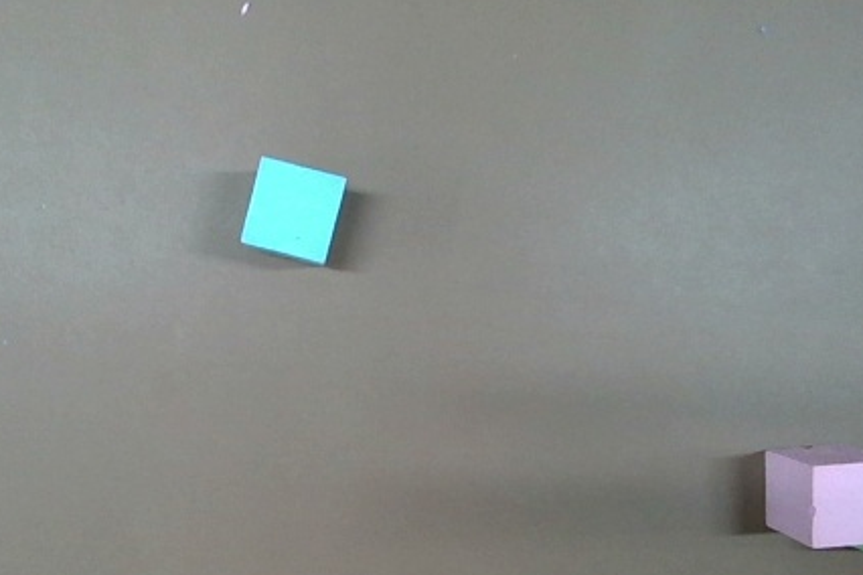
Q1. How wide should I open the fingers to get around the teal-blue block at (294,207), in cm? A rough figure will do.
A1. 6 centimeters or so.

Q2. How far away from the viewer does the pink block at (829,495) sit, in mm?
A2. 552 millimeters.

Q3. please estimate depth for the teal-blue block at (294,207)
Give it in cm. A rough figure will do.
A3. The camera is 53 centimeters from the teal-blue block at (294,207).

